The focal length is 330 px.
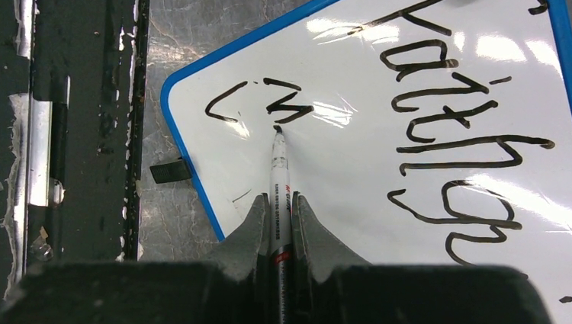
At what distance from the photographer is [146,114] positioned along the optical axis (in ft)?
0.77

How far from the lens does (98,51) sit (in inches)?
8.80

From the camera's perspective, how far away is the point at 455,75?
0.15m

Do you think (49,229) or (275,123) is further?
(49,229)

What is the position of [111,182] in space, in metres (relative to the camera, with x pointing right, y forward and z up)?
(-0.122, 0.231, -0.014)

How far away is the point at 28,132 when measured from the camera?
0.21 m

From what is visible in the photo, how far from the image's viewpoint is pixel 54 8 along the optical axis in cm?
21.3

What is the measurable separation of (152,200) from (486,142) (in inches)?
8.42

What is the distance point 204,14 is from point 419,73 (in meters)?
0.17

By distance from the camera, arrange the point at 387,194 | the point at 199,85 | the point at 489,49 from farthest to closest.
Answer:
1. the point at 199,85
2. the point at 387,194
3. the point at 489,49

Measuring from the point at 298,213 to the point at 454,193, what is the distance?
9.9 cm

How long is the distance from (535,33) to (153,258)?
0.853 ft

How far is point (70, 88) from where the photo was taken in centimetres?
22.0

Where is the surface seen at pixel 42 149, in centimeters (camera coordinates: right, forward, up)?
(-16.1, 21.7, 0.8)

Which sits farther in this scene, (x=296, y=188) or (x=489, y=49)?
(x=296, y=188)

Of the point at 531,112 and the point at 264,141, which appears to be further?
the point at 264,141

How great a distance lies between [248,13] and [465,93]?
0.17 metres

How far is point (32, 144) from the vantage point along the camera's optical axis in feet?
0.70

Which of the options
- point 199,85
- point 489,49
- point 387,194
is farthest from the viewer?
point 199,85

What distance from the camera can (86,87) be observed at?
0.22 meters

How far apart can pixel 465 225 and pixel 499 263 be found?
0.087 ft

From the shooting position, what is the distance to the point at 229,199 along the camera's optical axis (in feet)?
0.71

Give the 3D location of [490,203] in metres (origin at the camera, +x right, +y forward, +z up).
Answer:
(0.102, 0.162, -0.021)
